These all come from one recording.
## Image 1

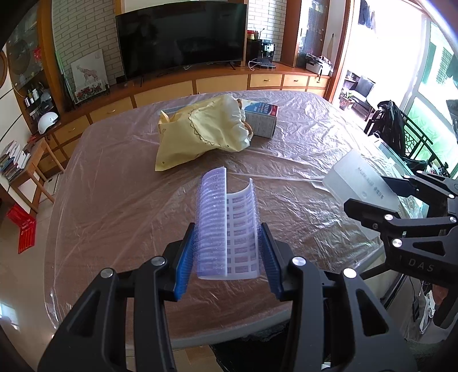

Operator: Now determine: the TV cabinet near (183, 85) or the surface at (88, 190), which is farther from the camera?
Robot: TV cabinet near (183, 85)
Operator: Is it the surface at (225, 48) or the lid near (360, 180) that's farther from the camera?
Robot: surface at (225, 48)
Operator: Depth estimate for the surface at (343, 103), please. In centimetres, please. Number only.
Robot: 215.1
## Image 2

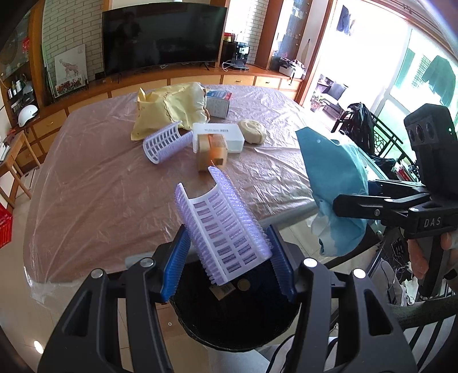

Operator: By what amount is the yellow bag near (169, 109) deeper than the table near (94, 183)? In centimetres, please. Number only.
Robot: 5.7
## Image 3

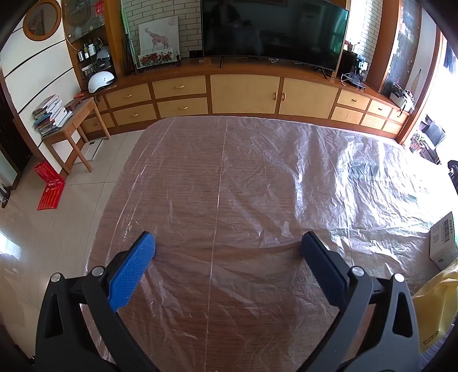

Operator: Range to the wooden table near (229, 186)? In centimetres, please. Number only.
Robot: 13.4
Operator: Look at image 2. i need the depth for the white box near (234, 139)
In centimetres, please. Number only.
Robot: 25.5
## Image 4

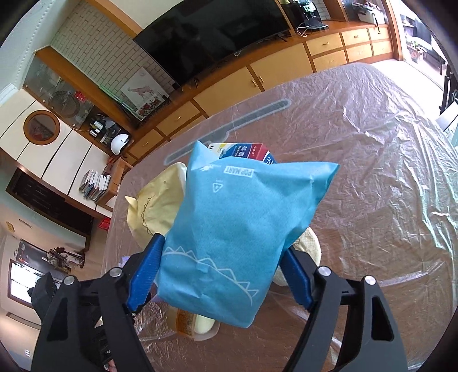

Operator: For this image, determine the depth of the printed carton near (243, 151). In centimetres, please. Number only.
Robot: 16.9
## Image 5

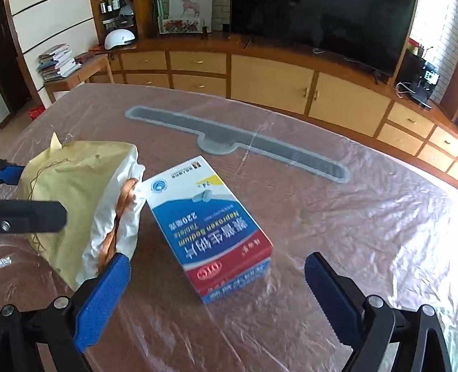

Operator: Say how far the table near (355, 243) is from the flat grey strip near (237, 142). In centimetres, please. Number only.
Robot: 14.2
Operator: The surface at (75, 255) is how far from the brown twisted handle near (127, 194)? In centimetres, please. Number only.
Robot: 5.2
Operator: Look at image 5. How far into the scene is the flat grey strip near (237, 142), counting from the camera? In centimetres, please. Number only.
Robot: 21.6
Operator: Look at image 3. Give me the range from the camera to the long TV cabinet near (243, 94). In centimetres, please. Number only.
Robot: 124.0
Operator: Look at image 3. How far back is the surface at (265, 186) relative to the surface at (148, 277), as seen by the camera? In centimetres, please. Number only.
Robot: 4.0
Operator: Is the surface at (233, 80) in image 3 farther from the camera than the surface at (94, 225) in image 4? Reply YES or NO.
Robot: NO
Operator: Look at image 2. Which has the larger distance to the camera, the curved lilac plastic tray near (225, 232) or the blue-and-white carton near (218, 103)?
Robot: blue-and-white carton
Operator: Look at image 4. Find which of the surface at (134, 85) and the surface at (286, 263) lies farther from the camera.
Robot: surface at (134, 85)
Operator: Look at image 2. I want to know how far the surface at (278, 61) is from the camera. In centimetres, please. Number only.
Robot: 195.9
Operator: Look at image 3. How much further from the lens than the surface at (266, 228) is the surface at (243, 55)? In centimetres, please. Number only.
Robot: 101.4
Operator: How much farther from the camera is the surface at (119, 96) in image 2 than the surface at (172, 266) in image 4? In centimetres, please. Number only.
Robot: 27.9
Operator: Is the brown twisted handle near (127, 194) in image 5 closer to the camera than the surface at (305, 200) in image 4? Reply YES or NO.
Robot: NO
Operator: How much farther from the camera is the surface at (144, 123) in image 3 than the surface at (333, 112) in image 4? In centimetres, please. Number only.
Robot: 117.3
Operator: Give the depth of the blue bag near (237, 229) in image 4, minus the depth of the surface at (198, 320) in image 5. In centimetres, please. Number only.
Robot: -3.7
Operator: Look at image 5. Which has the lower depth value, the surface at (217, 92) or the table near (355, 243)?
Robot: table near (355, 243)
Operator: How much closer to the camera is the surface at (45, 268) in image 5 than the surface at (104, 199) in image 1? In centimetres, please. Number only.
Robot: 7.3
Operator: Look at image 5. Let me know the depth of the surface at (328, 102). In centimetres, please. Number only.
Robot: 130.7
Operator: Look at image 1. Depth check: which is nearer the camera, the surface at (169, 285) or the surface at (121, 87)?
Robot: surface at (169, 285)
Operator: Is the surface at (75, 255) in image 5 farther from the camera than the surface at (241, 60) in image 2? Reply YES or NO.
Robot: NO
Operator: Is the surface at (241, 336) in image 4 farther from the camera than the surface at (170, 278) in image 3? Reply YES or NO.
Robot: YES
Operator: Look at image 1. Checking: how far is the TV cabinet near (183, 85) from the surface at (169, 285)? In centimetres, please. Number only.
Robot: 163.7
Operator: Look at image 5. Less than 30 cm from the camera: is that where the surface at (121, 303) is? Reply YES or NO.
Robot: YES
